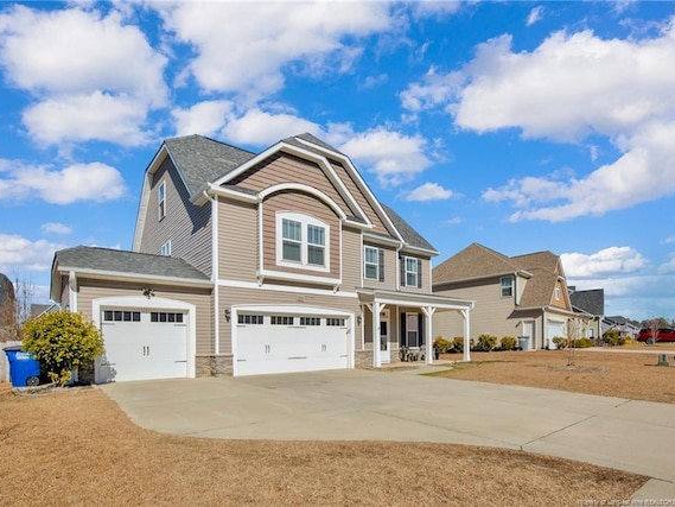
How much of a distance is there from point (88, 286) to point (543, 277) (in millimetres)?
32105

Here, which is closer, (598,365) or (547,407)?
(547,407)

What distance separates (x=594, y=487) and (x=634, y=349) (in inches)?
1393

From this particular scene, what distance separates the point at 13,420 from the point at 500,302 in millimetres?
33666

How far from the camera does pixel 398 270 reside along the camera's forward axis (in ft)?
80.3

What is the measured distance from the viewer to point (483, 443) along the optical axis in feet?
24.3

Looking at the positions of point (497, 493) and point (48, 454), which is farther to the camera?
point (48, 454)

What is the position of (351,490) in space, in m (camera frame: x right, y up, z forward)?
(0.15, -2.49, 5.17)

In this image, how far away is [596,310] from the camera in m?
51.1

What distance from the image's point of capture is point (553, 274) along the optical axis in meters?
36.6

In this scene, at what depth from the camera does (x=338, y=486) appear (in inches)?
208

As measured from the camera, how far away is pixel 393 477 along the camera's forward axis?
5581mm

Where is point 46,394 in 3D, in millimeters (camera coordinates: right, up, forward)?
(-7107, -3449, 11836)

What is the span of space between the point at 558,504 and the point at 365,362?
16308 millimetres

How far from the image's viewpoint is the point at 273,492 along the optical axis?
5.07 metres

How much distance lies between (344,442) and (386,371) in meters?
12.3

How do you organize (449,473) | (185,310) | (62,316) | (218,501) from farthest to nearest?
(185,310)
(62,316)
(449,473)
(218,501)

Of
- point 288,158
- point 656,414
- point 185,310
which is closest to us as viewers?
point 656,414

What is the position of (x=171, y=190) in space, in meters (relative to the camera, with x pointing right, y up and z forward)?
(-6.79, 2.57, 19.91)

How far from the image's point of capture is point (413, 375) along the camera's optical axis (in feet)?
56.0

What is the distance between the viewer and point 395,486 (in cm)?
533

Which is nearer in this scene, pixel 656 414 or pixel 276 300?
pixel 656 414

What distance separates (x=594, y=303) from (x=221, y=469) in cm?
5424
